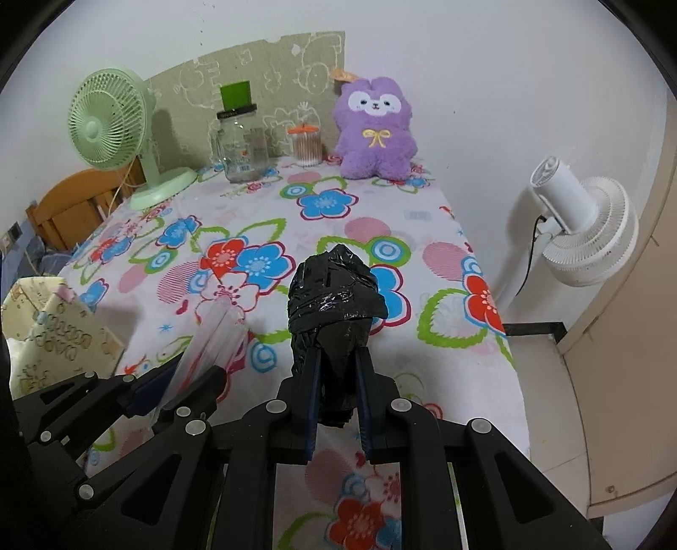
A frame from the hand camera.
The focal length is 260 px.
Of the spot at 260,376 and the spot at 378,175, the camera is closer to the spot at 260,376.
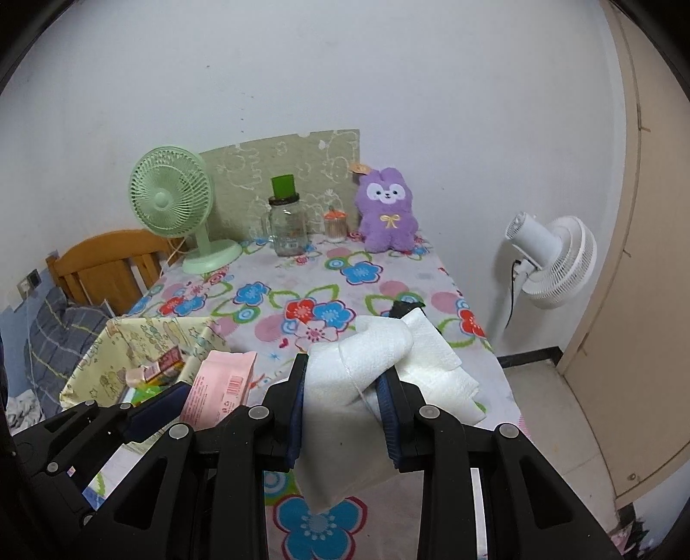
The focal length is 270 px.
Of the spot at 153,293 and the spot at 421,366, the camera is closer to the spot at 421,366.
